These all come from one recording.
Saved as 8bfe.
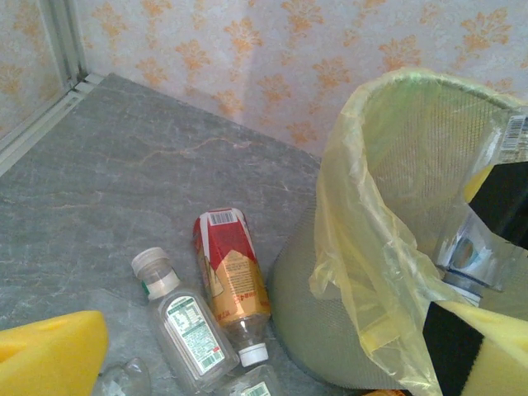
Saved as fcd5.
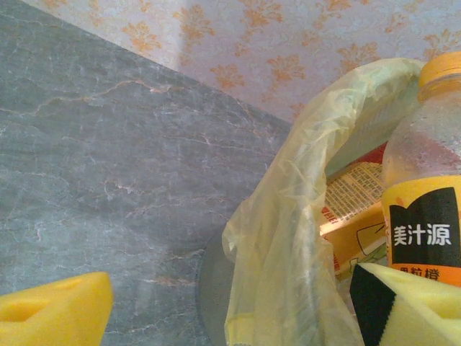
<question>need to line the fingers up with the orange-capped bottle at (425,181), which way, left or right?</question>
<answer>Right.</answer>
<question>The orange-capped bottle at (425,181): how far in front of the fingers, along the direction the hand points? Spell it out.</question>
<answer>Four centimetres.</answer>
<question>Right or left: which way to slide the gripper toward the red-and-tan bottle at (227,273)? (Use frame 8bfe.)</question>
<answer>Left.</answer>
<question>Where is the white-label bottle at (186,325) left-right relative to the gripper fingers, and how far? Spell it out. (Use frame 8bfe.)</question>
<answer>Left eight centimetres.</answer>
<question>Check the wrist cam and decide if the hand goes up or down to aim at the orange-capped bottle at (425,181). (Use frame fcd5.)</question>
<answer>Up.</answer>
